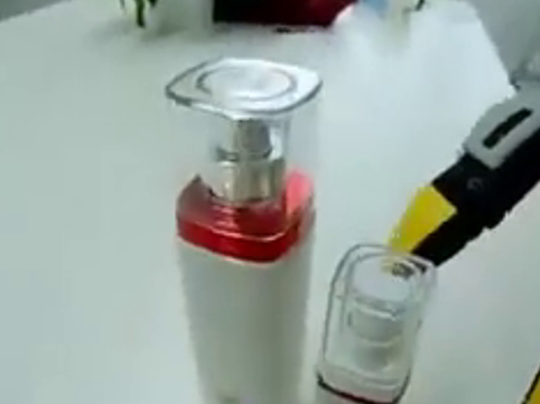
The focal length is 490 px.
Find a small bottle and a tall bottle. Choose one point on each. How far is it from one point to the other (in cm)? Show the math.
Small bottle: at (365, 372), depth ≈ 14.1 cm
Tall bottle: at (243, 268), depth ≈ 14.4 cm
Difference in the image plane ≈ 4.8 cm
Depth difference = 14.4 - 14.1 = 0.3 cm
Total distance = √(difference in the image plane² + depth difference²) = √(4.8² + 0.3²) = 4.8 cm
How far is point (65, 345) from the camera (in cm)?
24.7
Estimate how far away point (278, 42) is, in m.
0.796
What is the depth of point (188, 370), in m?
0.249
